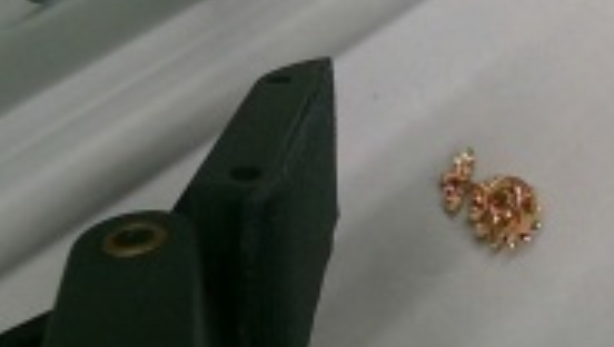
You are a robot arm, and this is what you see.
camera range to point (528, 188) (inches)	5.6
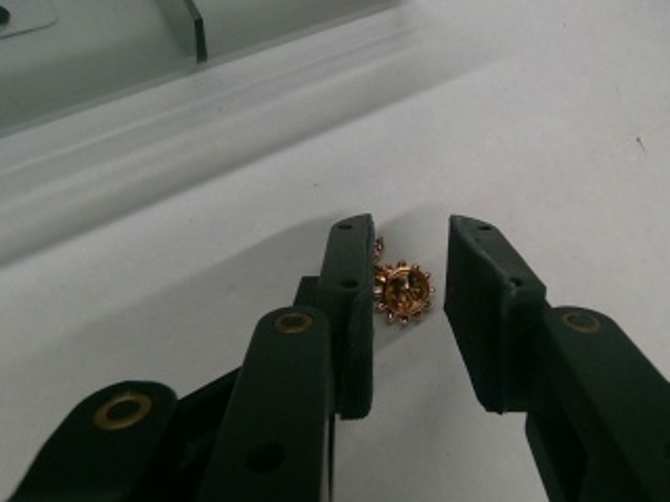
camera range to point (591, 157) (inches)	5.2
